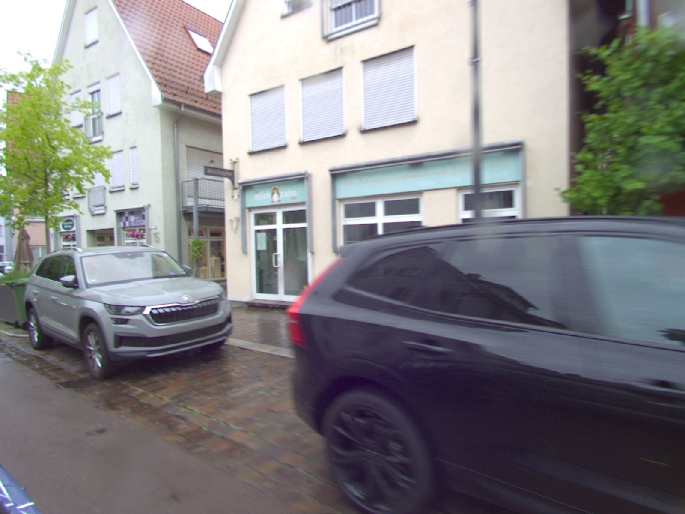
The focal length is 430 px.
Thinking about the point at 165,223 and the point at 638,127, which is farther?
the point at 165,223

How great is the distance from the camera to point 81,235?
675 inches

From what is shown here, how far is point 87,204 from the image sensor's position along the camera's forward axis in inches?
658

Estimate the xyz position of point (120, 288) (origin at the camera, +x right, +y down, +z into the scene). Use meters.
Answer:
(-2.86, 0.39, 5.42)

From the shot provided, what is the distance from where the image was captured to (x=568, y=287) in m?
1.89

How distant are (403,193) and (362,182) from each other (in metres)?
0.93

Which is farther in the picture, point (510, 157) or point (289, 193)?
point (289, 193)

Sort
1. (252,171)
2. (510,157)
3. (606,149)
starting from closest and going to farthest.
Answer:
(606,149), (510,157), (252,171)

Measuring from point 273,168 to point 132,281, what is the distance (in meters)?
5.12

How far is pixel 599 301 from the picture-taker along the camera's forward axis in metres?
1.85

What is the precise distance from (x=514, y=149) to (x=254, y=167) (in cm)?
607

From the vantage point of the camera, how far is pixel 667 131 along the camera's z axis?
5222 millimetres

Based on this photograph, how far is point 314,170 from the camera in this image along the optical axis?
31.5 feet

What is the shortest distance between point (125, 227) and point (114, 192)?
1463mm

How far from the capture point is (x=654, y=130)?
536cm

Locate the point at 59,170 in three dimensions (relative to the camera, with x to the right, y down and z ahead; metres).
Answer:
(-6.90, -2.04, 10.18)

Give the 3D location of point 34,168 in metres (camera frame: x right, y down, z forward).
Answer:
(-7.17, -2.00, 9.72)

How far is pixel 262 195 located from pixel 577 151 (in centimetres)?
679

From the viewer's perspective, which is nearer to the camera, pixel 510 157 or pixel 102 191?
pixel 510 157

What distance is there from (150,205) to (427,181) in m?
10.4

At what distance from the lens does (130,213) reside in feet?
49.7

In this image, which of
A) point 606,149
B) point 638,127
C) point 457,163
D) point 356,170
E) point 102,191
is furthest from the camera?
point 102,191

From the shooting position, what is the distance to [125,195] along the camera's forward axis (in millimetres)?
15387
